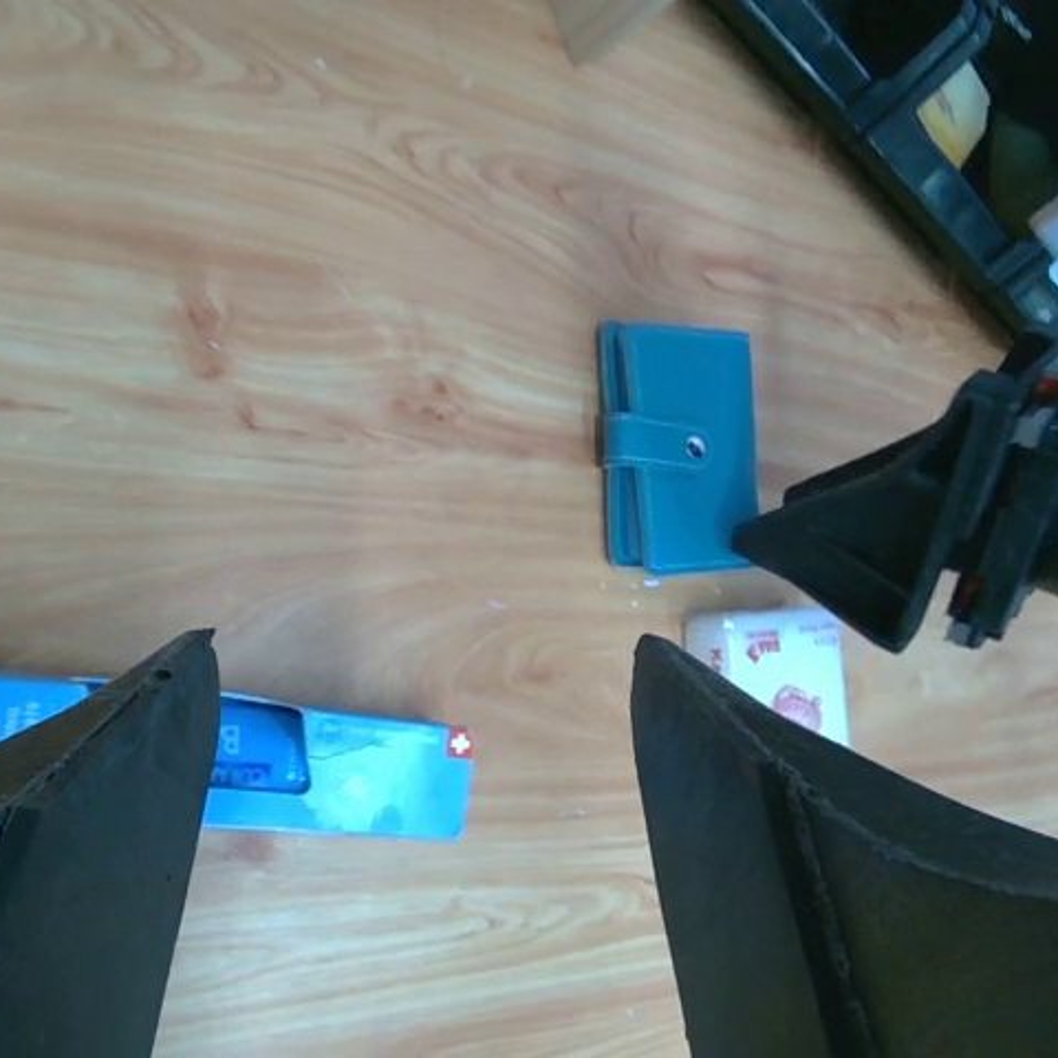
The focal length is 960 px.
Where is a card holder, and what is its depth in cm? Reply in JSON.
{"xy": [677, 369], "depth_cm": 39.9}
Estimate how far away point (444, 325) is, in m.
0.367
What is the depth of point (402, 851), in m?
0.337
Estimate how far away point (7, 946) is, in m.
0.073
